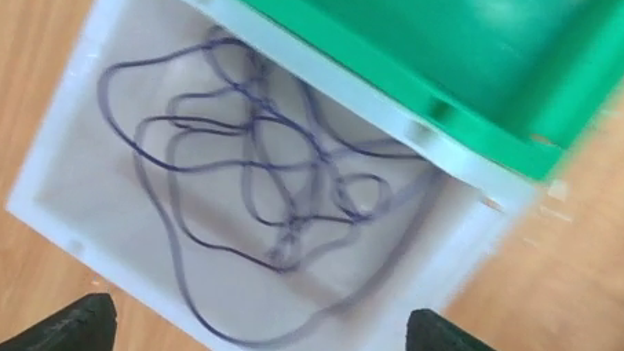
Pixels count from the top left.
<question>Is the white bin at 77,198 positioned on the right or on the left of the green plastic bin at 492,6, as seen in the image?</question>
<answer>Left.</answer>
<question>Along the gripper's pointing axis, does a displacement of 4.3 centimetres bring the fingertips beyond the plane level with the white bin at 77,198? Answer yes or no.</question>
<answer>No.</answer>
